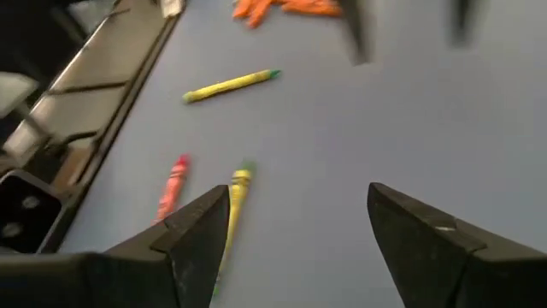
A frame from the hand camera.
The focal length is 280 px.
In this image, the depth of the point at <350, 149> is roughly 19.7cm.
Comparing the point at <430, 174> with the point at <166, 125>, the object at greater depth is the point at <166, 125>.
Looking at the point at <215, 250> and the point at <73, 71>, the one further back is the point at <73, 71>.
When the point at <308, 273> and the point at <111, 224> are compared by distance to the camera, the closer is the point at <308, 273>.
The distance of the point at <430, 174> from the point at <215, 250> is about 14.6cm.
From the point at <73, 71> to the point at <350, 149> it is 36.1cm.
